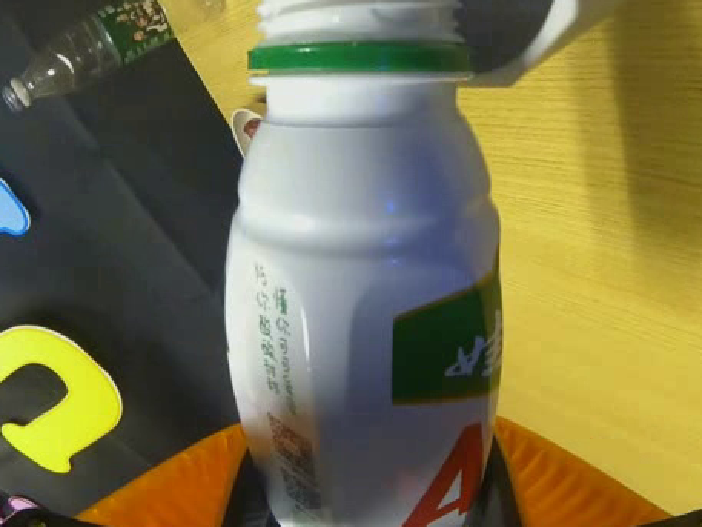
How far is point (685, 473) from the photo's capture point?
329 mm

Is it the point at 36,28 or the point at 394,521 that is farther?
the point at 36,28

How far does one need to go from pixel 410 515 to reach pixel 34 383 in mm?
863

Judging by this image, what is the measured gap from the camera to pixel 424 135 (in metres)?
0.076

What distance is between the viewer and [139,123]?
0.715 meters

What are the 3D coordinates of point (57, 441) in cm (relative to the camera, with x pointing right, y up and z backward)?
(-55.2, -40.0, -75.1)

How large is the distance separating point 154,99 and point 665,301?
2.506ft

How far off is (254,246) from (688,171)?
7.26 inches

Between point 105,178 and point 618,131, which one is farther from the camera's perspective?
point 105,178

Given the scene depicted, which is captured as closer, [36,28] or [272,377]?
[272,377]

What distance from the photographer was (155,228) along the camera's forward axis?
77.2 centimetres

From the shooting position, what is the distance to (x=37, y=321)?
0.710m

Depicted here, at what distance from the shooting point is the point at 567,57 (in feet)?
0.590

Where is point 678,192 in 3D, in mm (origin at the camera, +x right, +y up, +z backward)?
(144, 32, -182)

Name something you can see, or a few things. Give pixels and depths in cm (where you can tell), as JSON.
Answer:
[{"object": "small clear bottle", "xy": [108, 37]}, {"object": "white plastic bottle", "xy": [363, 298], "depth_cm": 7.6}]

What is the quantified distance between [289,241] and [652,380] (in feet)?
1.028

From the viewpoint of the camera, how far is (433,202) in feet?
0.251

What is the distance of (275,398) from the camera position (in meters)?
0.091
